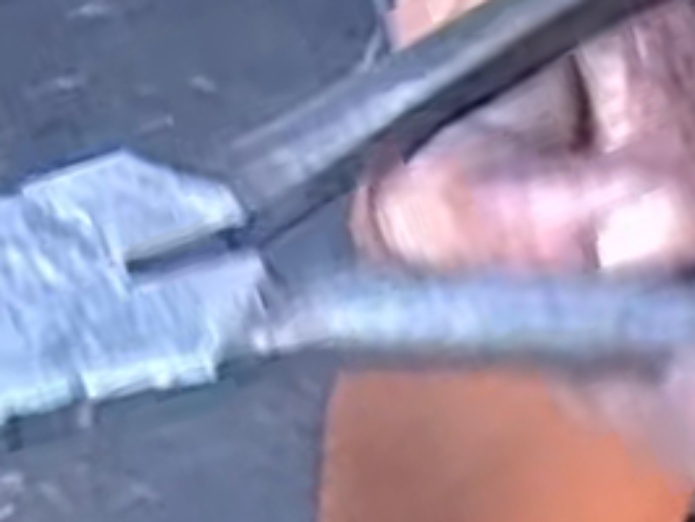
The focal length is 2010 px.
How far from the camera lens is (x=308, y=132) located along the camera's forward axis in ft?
0.79

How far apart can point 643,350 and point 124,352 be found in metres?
0.06

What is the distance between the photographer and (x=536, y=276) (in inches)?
9.26

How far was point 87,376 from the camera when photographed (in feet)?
0.73

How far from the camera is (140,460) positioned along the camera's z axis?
1064mm

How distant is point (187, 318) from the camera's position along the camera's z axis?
8.90 inches

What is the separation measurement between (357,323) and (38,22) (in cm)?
120.7

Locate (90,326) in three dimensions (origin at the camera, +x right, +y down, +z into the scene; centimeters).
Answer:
(-2.8, 0.7, 22.4)

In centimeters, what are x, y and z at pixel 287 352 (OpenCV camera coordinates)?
(-0.7, 1.0, 23.0)

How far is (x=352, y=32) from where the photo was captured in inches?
55.32

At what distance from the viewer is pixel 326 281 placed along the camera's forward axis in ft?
0.76

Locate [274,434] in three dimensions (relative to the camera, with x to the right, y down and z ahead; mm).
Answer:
(-39, 93, 1094)

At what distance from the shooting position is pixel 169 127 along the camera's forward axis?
130.9 cm

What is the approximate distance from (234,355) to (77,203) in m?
0.03

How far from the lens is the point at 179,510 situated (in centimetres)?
105.7
